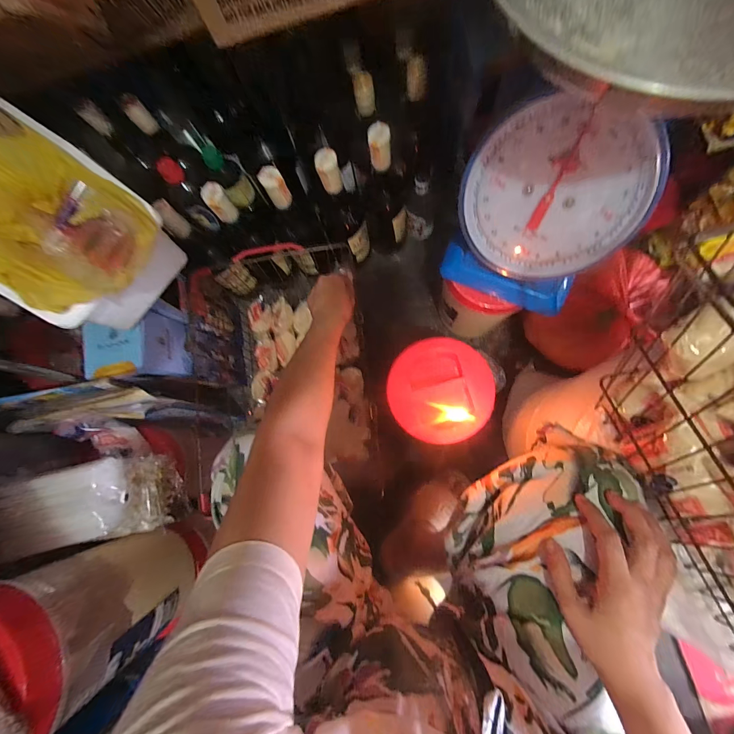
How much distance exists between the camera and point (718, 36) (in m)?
0.237

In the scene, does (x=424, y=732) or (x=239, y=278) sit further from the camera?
(x=239, y=278)

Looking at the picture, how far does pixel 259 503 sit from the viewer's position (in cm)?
22.8

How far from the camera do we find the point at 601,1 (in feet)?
0.824

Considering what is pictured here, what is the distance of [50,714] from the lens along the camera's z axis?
10.76 inches

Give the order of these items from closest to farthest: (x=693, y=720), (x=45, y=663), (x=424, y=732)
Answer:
1. (x=424, y=732)
2. (x=45, y=663)
3. (x=693, y=720)

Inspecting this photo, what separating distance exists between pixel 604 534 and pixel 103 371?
0.651 m

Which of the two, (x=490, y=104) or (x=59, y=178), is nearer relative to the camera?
(x=59, y=178)

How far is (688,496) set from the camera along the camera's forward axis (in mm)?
277

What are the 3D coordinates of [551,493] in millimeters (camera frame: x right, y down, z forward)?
(193, 133, 331)

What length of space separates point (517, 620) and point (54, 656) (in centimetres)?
44.1

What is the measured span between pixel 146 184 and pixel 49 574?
0.720 meters

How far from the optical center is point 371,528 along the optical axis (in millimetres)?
630

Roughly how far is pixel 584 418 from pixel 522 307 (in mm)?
194

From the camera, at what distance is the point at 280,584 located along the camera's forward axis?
0.632 feet

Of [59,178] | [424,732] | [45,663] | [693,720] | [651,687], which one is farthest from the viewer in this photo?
[693,720]

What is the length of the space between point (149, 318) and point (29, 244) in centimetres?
15.0

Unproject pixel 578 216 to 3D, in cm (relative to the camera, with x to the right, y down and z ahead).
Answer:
(26.0, -18.6, 39.0)

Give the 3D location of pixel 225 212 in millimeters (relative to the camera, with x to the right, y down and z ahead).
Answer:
(-238, -259, 533)

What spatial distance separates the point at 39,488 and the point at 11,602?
150 mm

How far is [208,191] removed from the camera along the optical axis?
1.641 ft

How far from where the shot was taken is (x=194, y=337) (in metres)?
0.603
